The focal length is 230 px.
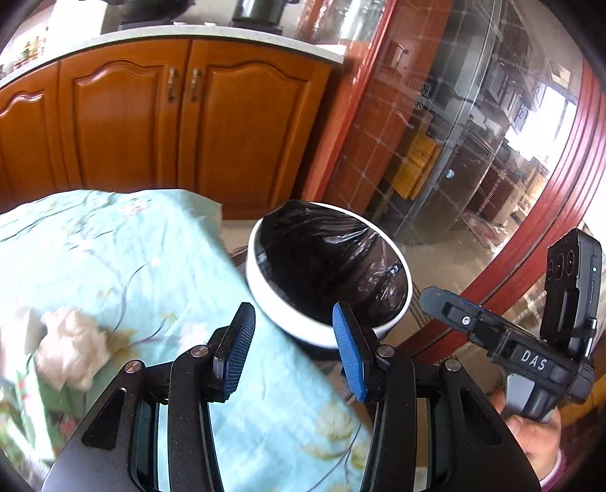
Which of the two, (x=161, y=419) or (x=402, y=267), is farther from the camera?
(x=402, y=267)

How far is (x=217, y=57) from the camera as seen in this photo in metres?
0.48

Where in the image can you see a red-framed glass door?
(455,170)

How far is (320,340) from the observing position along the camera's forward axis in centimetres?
20.1

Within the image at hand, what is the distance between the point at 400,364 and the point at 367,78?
0.73 m

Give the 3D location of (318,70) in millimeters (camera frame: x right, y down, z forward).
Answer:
(86, -576, 593)

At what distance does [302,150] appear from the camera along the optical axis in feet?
2.67

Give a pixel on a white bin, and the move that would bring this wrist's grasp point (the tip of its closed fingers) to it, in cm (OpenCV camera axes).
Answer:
[265,299], offset (-2.4, 1.3, 8.4)

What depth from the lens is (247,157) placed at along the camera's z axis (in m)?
0.77

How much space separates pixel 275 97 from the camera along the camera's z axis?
24.91 inches

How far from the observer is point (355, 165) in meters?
0.65

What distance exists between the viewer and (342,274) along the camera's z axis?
35.9 centimetres

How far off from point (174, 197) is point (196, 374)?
30.5 centimetres

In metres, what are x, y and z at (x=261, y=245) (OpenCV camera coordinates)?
(-0.031, -0.004, 0.236)

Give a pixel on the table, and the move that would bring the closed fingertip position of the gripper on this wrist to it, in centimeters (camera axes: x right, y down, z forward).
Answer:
(114, 246), offset (-21.1, -3.7, 9.0)

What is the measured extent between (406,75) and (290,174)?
0.58m

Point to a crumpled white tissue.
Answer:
[72, 344]

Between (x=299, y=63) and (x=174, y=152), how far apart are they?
495mm

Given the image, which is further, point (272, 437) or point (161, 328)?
point (161, 328)

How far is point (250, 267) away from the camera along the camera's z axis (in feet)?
0.78

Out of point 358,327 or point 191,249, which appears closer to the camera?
point 358,327
